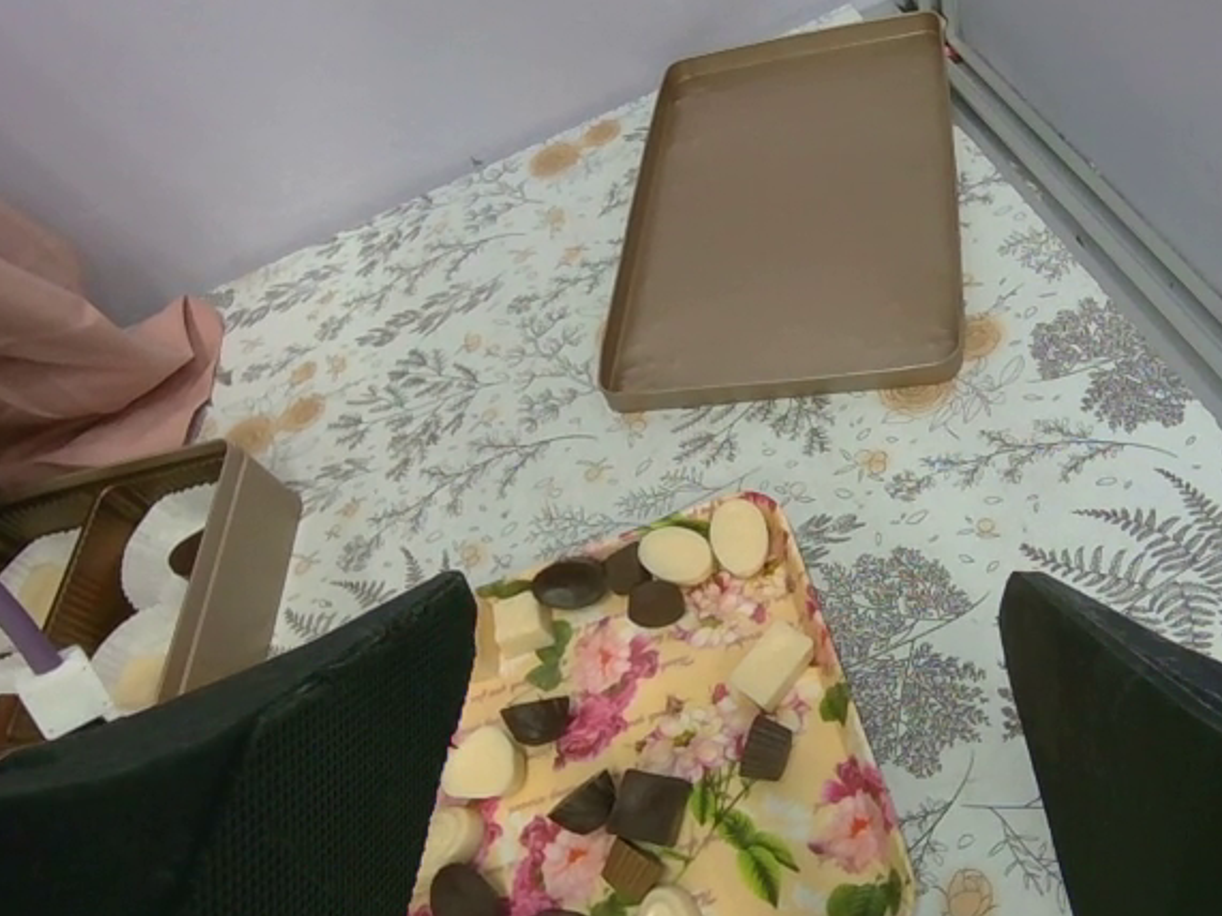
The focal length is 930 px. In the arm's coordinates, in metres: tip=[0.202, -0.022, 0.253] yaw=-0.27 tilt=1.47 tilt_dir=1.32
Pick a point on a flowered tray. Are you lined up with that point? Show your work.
Flowered tray: at (790, 857)
Spot straight below the gripper: (904, 883)
Gap right in the image ≈ -0.045 m
Gap up in the image ≈ 0.015 m
Image right, in the arm's axes = (cos(yaw), sin(yaw)) = (cos(-0.27), sin(-0.27)) = (0.964, -0.267)
Image up, in the arm's axes = (-sin(yaw), cos(yaw)) = (0.267, 0.964)
Move = gap right * image right + gap up * image up = -0.045 * (0.964, -0.267) + 0.015 * (0.267, 0.964) = (-0.039, 0.026) m
Target = tip + move = (0.202, -0.022) + (-0.039, 0.026) = (0.163, 0.004) m
Distance to move = sqrt((-0.039)^2 + 0.026^2) = 0.047 m
Lined up (within 0.02 m)? 0.047 >= 0.02, so no
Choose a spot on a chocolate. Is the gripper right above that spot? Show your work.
Chocolate: at (651, 797)
Spot straight below the gripper: (904, 883)
Gap right in the image ≈ -0.097 m
Gap up in the image ≈ 0.036 m
Image right, in the arm's axes = (cos(yaw), sin(yaw)) = (cos(-0.27), sin(-0.27)) = (0.964, -0.267)
Image up, in the arm's axes = (-sin(yaw), cos(yaw)) = (0.267, 0.964)
Move = gap right * image right + gap up * image up = -0.097 * (0.964, -0.267) + 0.036 * (0.267, 0.964) = (-0.084, 0.061) m
Target = tip + move = (0.202, -0.022) + (-0.084, 0.061) = (0.118, 0.039) m
Distance to move = sqrt((-0.084)^2 + 0.061^2) = 0.104 m
Lined up (within 0.02 m)? 0.104 >= 0.02, so no
